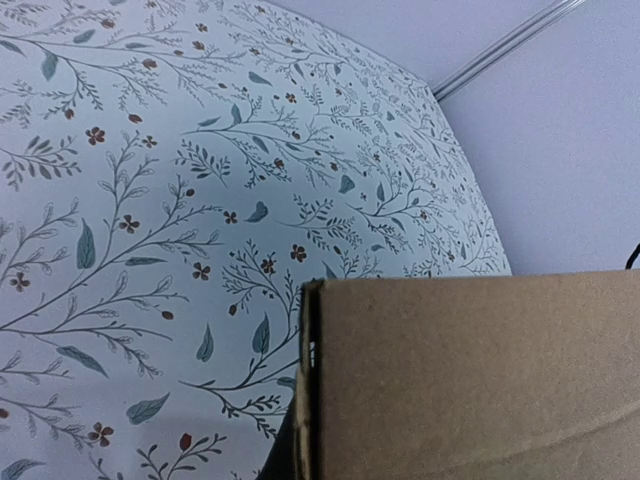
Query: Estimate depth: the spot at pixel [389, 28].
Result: Roughly 584 millimetres
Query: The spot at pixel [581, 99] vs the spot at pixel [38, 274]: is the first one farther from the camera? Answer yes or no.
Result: Yes
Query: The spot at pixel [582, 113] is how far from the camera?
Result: Roughly 549 millimetres
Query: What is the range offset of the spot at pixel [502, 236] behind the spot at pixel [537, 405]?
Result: Roughly 636 millimetres
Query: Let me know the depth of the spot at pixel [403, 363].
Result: Roughly 51 millimetres
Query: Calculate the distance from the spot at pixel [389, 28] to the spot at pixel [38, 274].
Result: Roughly 684 millimetres
